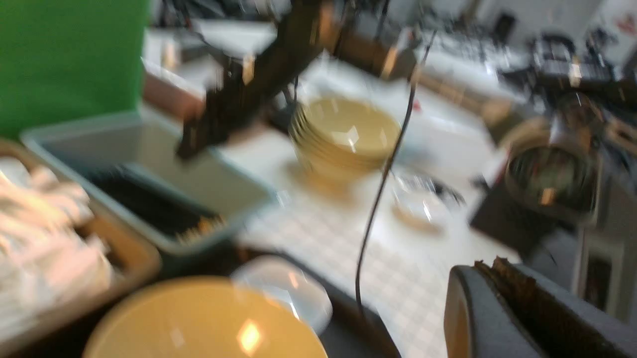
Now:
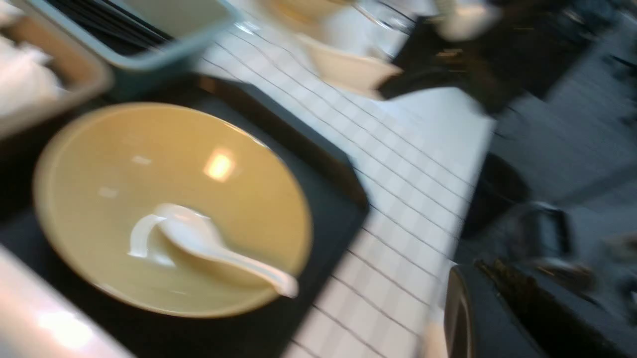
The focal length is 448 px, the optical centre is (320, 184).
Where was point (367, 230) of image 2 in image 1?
out of view
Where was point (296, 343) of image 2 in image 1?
out of view
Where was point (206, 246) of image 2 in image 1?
out of view
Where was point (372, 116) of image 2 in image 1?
[397, 271]
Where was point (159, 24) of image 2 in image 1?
[202, 204]
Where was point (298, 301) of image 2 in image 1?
out of view
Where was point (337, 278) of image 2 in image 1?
out of view
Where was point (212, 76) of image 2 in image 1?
[248, 247]
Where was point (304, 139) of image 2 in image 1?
[332, 302]
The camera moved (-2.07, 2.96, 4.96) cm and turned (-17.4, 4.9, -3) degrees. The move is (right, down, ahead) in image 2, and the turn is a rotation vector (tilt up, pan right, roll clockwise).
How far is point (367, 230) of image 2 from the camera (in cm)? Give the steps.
Same point in image 1: out of view, so can't triangulate
Depth by eye ≈ 57.0 cm
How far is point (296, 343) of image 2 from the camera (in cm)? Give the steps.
Same point in image 1: out of view, so can't triangulate
Depth by eye ≈ 43.3 cm
